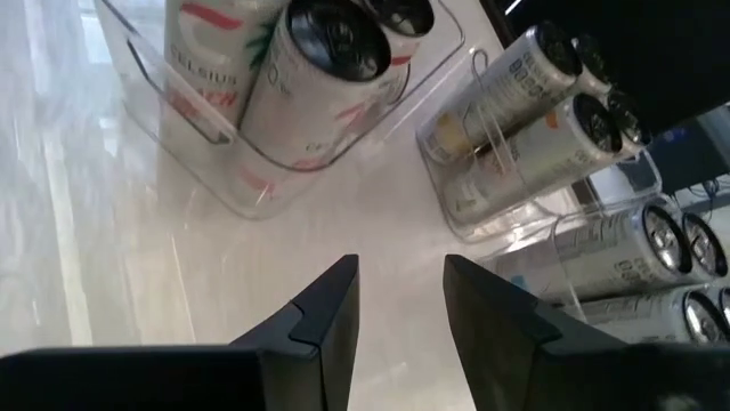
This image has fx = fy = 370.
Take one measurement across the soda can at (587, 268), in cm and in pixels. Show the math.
True size ≈ 5.8 cm
Edge pixels: (579, 226), (593, 298)
Size in the image = √((593 − 579)² + (298 − 226)²) = 73 px
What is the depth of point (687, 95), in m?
0.827
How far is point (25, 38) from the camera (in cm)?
26.1
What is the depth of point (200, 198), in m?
0.279
